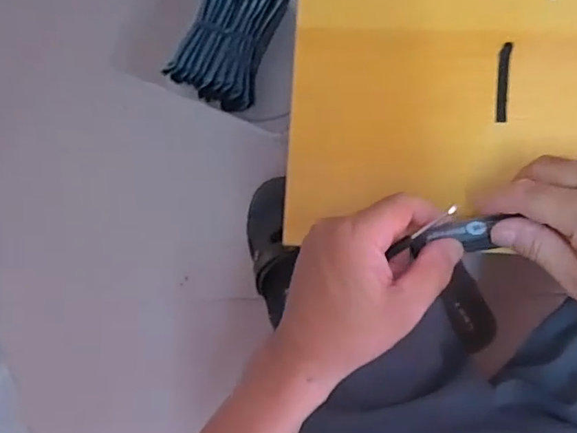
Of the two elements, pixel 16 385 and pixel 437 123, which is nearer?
pixel 437 123

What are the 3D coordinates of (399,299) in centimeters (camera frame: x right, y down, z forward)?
(6.6, 4.9, 31.2)

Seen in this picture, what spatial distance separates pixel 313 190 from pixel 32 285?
743 millimetres

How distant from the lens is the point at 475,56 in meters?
0.39

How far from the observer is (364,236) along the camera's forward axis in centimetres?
31.1

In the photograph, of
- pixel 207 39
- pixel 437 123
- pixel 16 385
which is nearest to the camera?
pixel 437 123

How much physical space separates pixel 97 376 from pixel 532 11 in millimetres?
923

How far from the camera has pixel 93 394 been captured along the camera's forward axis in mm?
1027

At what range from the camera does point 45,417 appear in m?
1.01

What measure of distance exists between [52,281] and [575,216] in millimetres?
905

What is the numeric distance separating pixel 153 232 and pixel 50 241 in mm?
165

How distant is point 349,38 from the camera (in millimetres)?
405

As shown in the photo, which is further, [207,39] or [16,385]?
[16,385]

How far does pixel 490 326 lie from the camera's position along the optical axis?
80.5 cm

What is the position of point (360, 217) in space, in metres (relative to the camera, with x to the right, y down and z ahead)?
(0.045, 0.001, 0.318)

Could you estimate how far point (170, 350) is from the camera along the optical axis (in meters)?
1.09

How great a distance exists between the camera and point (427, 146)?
0.39m

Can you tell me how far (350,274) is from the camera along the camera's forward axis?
0.31 meters

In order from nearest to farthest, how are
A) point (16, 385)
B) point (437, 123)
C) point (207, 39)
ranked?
point (437, 123) → point (207, 39) → point (16, 385)

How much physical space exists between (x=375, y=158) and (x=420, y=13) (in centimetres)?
11.8

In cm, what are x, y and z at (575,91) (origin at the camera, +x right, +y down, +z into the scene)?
(21.2, -9.3, 37.4)

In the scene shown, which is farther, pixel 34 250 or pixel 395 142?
pixel 34 250
